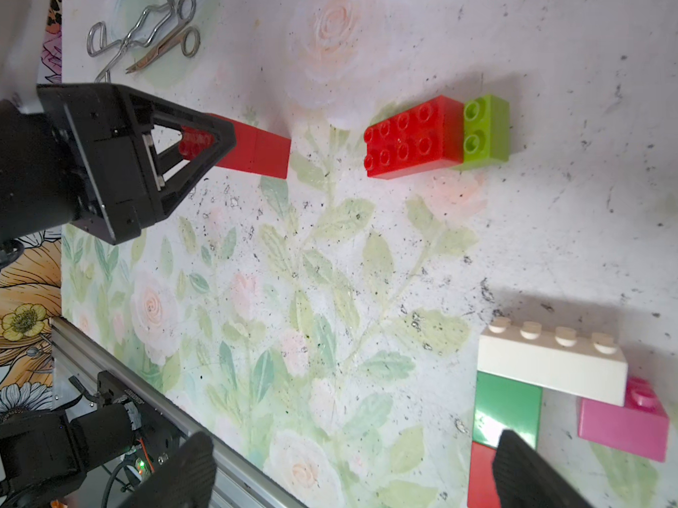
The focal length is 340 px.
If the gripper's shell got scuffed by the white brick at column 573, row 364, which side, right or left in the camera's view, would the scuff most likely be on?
right
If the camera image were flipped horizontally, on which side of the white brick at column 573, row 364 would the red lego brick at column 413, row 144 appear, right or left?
right
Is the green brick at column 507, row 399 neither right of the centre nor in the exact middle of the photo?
no
